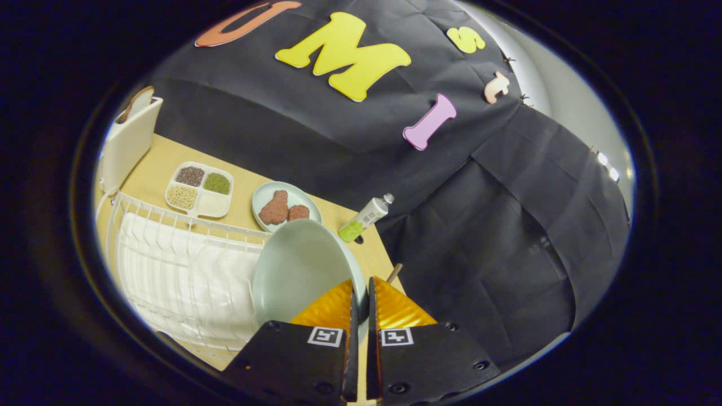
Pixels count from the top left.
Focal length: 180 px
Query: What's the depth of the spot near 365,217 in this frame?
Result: 0.519 m
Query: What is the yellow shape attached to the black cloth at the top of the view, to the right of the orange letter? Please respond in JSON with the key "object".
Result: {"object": "letter M"}
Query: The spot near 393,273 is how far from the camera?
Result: 0.380 m
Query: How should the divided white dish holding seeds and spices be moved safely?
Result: It should be kept level and moved slowly so that the contents do not spill or mix.
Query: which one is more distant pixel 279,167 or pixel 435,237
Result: Pixel 435,237
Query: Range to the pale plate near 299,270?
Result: 0.212 m
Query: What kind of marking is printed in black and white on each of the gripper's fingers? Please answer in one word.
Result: Fiducial
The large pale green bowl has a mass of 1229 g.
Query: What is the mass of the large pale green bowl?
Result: The large pale green bowl has a mass of 1229 g.
